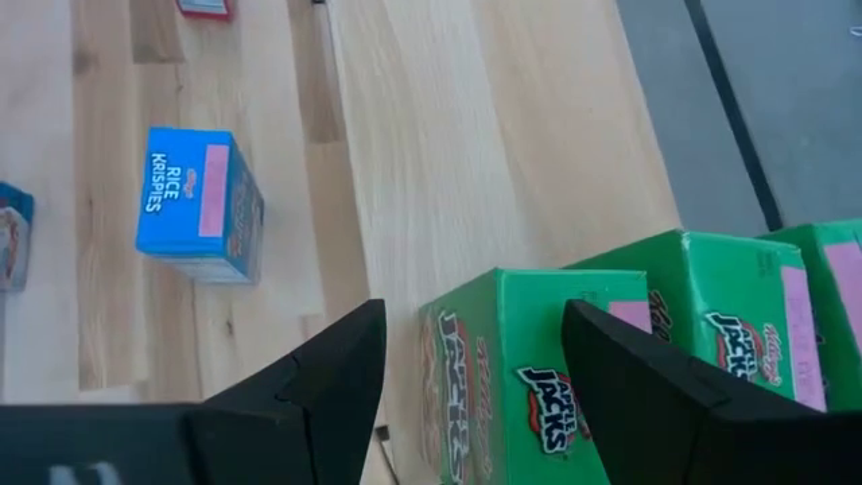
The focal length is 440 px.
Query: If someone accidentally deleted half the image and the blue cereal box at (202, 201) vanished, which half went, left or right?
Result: left
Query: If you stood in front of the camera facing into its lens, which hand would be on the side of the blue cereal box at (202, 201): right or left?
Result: right
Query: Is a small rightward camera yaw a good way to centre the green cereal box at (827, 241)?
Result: yes
